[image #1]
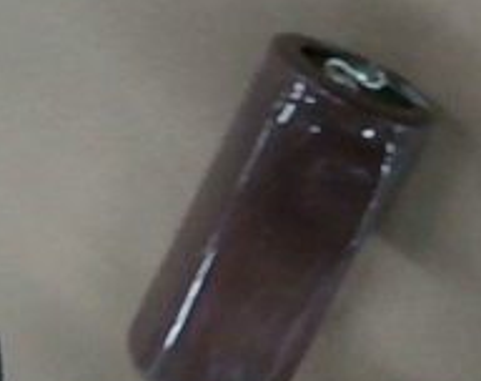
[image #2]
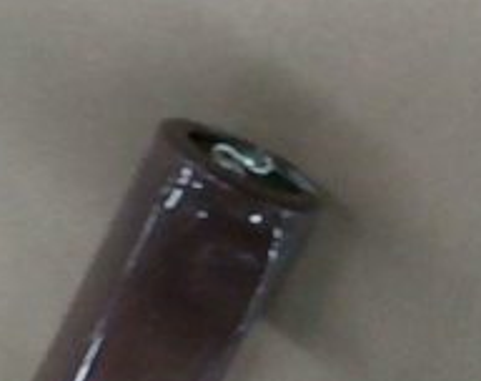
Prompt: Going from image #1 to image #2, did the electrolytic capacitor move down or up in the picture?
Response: down

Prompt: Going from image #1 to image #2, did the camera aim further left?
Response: no

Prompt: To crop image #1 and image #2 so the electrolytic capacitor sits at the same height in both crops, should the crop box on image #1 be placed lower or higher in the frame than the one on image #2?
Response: higher

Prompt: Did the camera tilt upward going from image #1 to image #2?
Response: yes

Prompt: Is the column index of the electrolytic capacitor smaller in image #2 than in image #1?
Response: yes

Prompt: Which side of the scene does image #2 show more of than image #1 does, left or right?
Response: right

